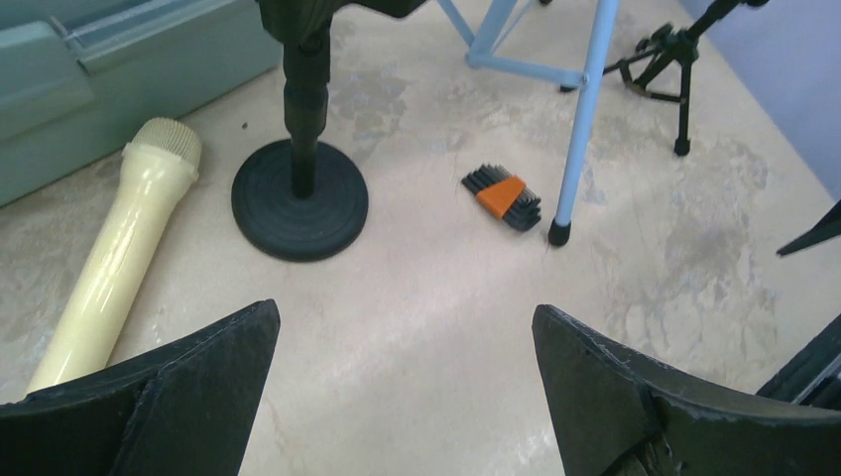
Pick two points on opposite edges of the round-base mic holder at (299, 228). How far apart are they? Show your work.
Real span ≈ 10.7 cm
Edge pixels: (231, 200), (368, 200)
Span in pixels = 368 - 231 = 137 px
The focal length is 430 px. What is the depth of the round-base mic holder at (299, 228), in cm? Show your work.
Depth = focal length · real span / span in pixels = 430 · 10.7 / 137 = 33.6 cm
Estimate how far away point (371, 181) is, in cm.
38.5
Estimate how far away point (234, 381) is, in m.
0.113
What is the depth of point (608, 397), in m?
0.089
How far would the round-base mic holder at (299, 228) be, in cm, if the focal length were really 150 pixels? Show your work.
Depth = focal length · real span / span in pixels = 150 · 10.7 / 137 = 11.7 cm
